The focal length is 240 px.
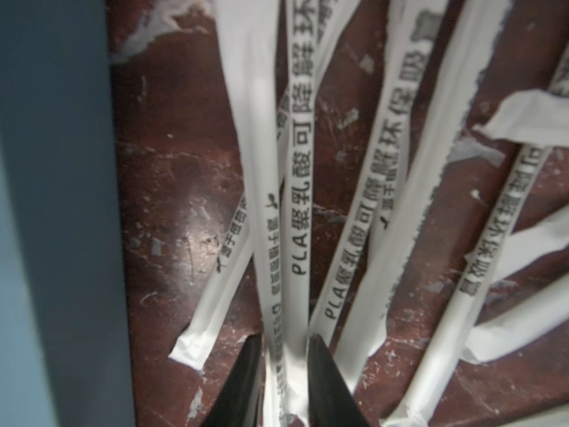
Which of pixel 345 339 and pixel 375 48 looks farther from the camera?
pixel 345 339

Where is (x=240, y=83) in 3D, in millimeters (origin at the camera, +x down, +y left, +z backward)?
(-37, 14, -72)

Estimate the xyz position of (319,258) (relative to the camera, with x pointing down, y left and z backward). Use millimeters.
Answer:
(16, -14, -93)

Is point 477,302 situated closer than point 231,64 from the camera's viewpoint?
No

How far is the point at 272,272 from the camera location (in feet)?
0.299

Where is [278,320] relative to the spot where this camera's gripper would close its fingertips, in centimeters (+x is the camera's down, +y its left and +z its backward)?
(-0.9, 0.2, -0.3)

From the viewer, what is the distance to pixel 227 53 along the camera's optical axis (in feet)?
0.231

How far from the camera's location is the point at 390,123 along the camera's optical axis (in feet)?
0.243

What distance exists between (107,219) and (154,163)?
0.023 metres

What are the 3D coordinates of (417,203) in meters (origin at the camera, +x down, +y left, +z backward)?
(-0.003, -0.046, -0.083)

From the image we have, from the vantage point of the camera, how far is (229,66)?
0.071 m

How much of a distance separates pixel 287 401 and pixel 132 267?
90mm

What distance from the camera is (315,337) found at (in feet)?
0.294

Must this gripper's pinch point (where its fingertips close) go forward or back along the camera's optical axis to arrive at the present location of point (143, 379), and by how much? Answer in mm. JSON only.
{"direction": "forward", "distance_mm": 19}

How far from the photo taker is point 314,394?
0.073 metres

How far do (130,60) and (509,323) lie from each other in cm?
16.2

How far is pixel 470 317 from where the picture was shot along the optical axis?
0.097 metres

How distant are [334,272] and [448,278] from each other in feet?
0.153

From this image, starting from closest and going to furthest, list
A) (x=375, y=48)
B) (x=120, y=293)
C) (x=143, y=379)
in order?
(x=375, y=48), (x=120, y=293), (x=143, y=379)

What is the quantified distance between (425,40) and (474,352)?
0.113m

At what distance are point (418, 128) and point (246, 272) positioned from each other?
0.256 ft

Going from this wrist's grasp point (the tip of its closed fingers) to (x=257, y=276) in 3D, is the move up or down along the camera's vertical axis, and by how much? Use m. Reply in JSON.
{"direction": "up", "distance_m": 0.027}

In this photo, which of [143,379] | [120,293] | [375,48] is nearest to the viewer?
[375,48]

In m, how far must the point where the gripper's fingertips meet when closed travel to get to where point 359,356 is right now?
0.033

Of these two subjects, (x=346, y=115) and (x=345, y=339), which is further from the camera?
(x=345, y=339)

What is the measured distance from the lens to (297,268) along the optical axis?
0.090 m

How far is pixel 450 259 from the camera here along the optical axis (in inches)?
3.70
